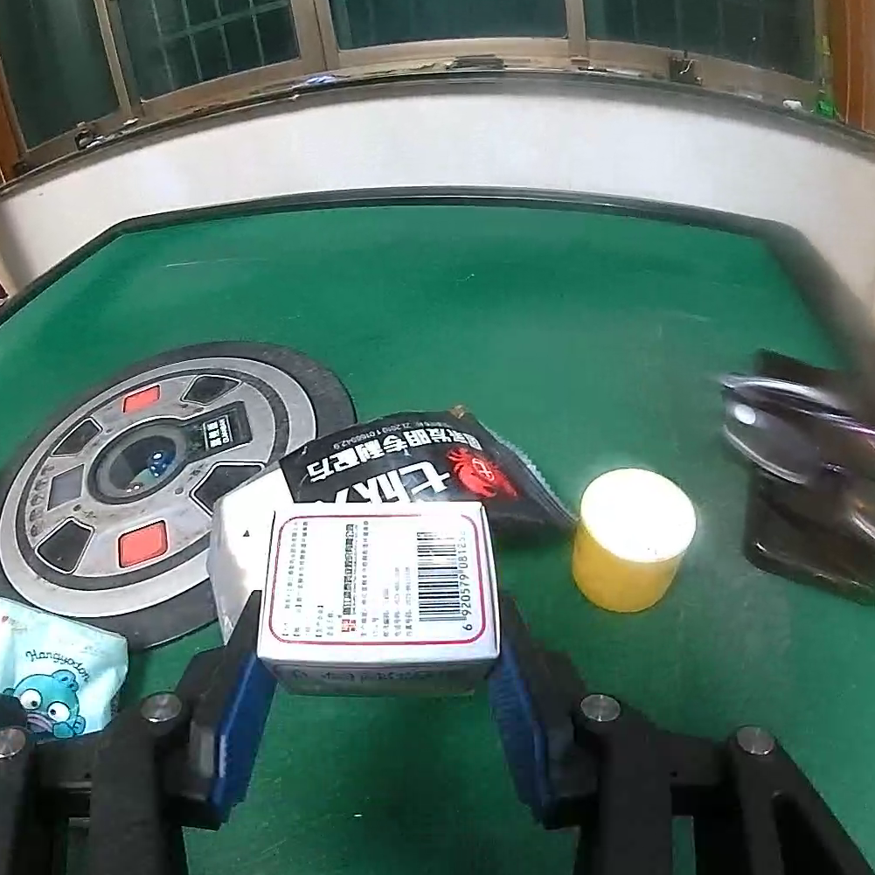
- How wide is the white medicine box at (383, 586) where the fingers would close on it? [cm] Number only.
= 4.5
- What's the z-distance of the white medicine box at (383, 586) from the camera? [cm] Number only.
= 10.1
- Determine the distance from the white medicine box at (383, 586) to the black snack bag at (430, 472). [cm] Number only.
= 7.6
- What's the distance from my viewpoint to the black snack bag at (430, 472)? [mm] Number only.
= 172
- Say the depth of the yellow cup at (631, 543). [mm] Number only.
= 152
